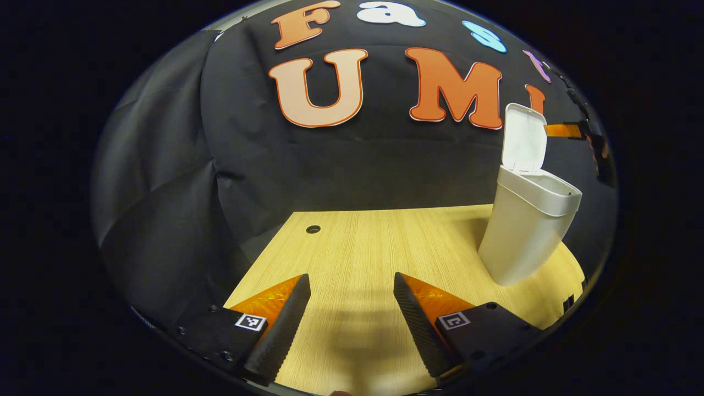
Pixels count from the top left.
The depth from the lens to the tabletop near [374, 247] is 0.495 m.
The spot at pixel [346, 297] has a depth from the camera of 0.339 m.
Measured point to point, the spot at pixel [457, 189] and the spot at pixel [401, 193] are 0.224 m apart.
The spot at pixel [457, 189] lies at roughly 0.569 m from the camera.
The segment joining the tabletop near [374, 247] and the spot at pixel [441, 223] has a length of 0.275 m.
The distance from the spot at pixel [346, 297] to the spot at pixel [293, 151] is 0.517 m.
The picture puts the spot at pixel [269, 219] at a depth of 0.636 m.
